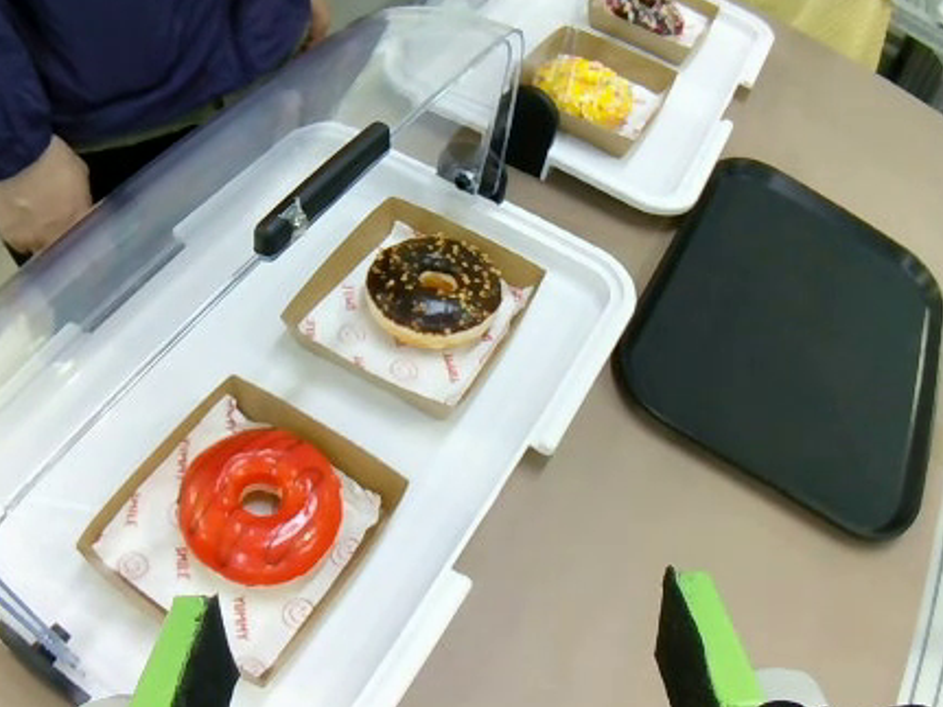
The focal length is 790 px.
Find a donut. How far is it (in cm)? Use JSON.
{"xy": [248, 548], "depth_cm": 40.5}
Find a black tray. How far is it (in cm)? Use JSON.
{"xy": [784, 335], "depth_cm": 58.5}
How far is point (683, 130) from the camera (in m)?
0.714
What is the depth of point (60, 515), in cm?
44.0
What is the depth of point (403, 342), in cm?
51.9
